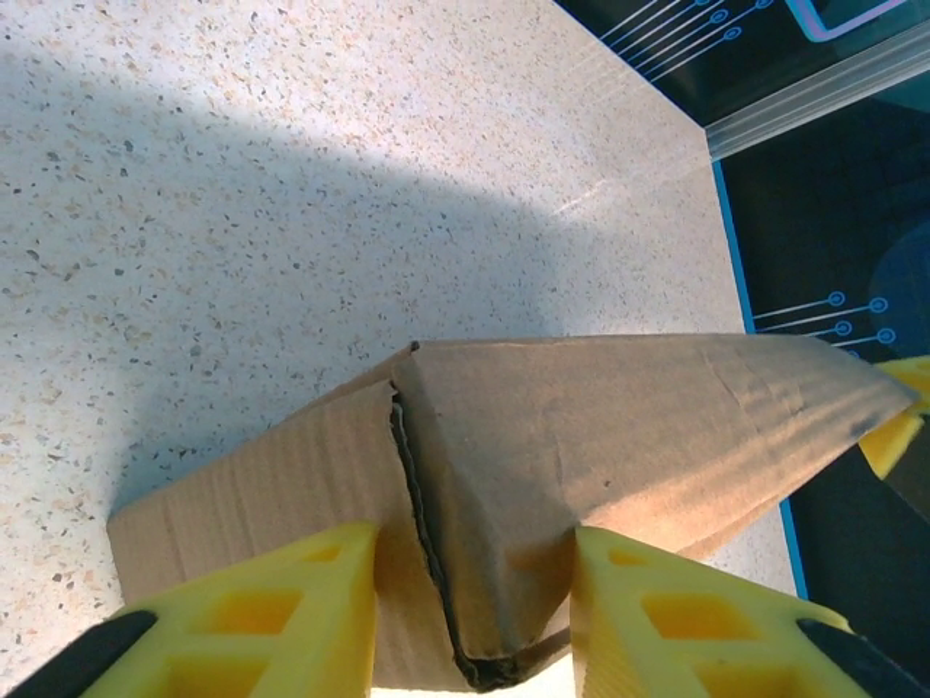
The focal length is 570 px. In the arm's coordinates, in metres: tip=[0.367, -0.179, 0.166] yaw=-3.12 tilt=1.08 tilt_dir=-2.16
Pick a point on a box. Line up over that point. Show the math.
Box: at (581, 422)
Spot straight below the gripper: (472, 556)
Offset right in the picture ≈ 0.022 m
Offset up in the picture ≈ 0.025 m
Picture right, in the arm's axes = (cos(yaw), sin(yaw)) = (cos(-3.12), sin(-3.12)) = (-1.000, -0.022)
Picture up, in the arm's axes = (-sin(yaw), cos(yaw)) = (0.022, -1.000)
Move = offset right × picture right + offset up × picture up = 0.022 × (-1.000, -0.022) + 0.025 × (0.022, -1.000) = (-0.021, -0.025) m
Target = tip + move = (0.367, -0.179) + (-0.021, -0.025) = (0.346, -0.204) m
Distance to move = √((-0.021)² + (-0.025)²) = 0.033 m
Already lined up (within 0.02 m)? 0.033 ≥ 0.02, so no
